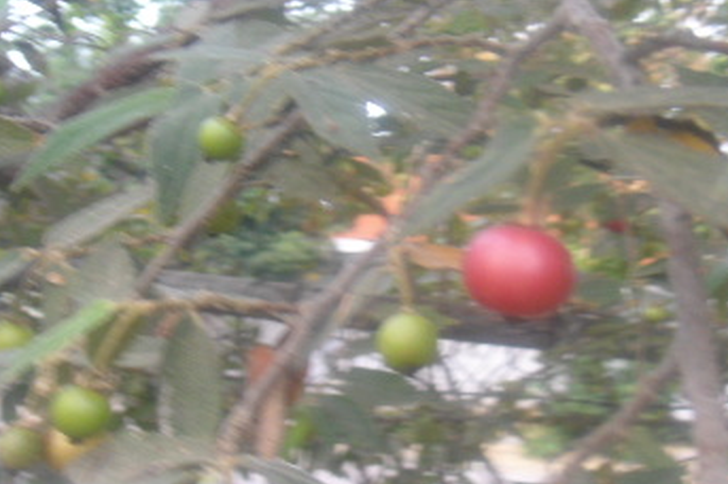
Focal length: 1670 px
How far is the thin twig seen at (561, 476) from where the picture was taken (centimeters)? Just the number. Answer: 24
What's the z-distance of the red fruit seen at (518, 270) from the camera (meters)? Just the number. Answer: 0.23
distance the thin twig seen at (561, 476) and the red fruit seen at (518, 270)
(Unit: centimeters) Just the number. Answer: 3
